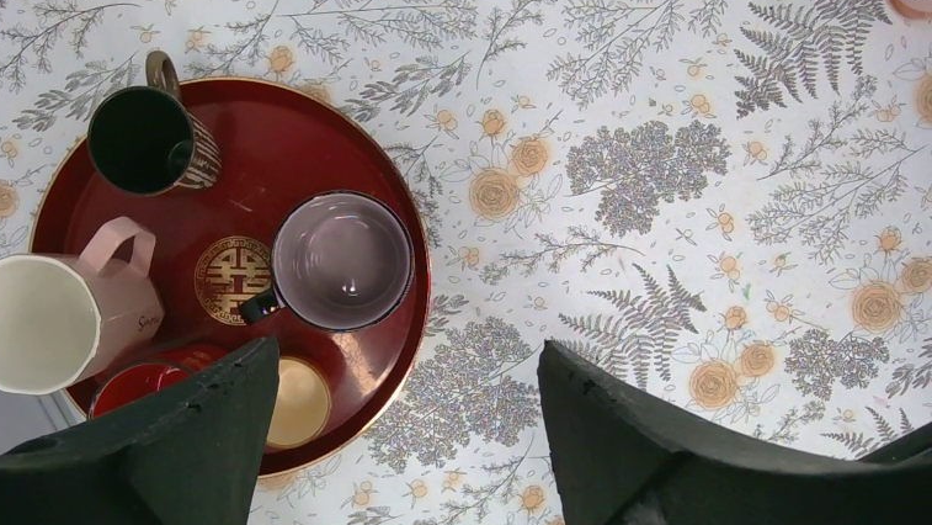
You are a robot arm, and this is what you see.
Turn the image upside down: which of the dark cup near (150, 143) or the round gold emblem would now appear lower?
The dark cup.
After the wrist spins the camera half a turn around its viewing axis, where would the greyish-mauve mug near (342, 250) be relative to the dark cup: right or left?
Left.
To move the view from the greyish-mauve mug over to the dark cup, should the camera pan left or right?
Left.
